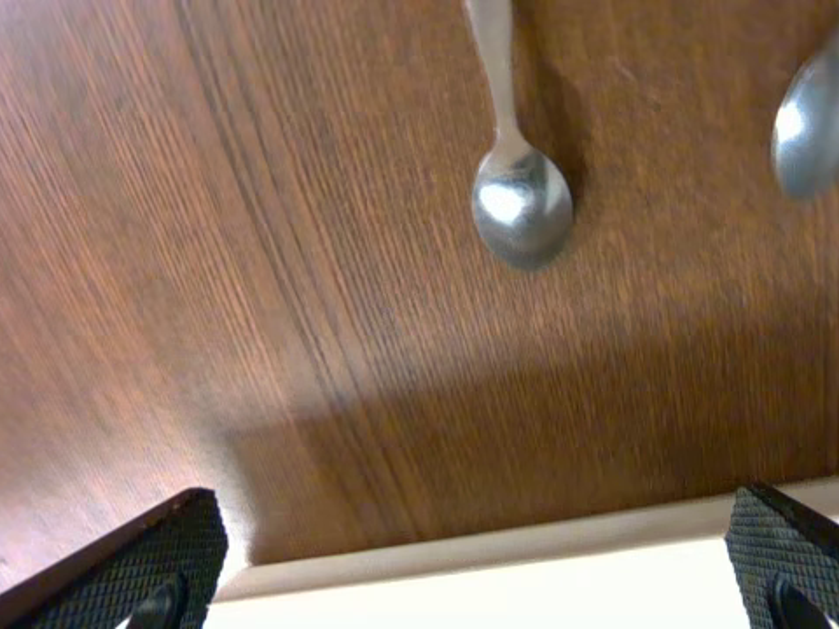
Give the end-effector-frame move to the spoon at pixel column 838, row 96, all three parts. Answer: 9.1 centimeters to the right / 5.9 centimeters up / 8.1 centimeters forward
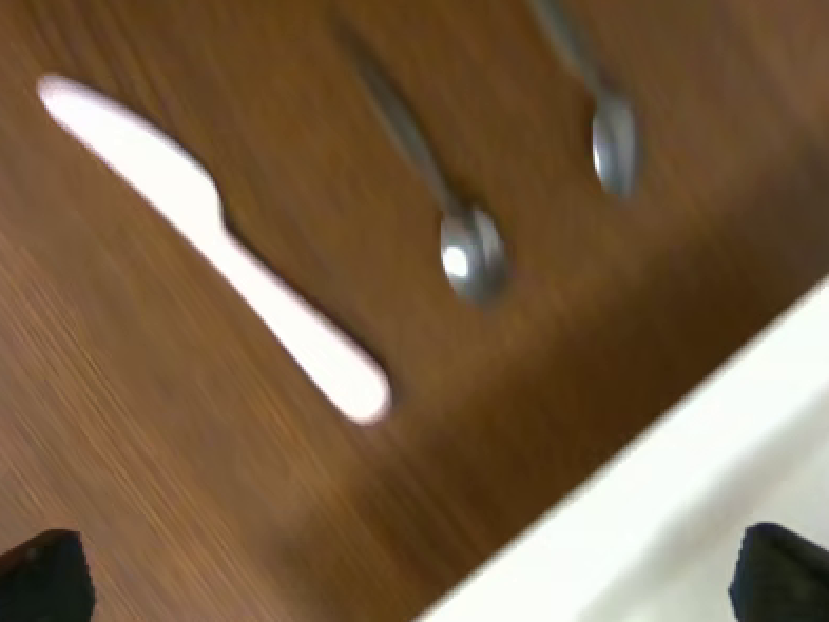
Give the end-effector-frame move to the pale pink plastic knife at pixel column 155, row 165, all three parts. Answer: 10.2 centimeters to the left / 1.0 centimeters up / 19.6 centimeters forward
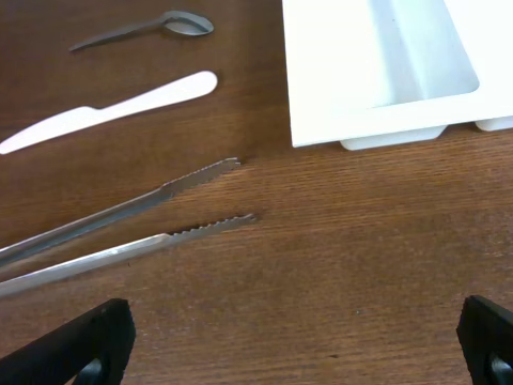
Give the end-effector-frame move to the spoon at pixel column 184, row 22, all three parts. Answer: 9.6 centimeters to the left / 7.3 centimeters up / 25.2 centimeters forward
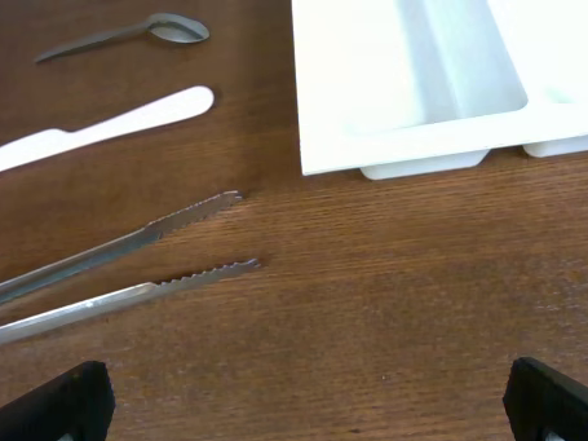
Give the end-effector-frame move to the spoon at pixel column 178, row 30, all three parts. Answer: 9.2 centimeters to the left / 7.2 centimeters up / 25.0 centimeters forward
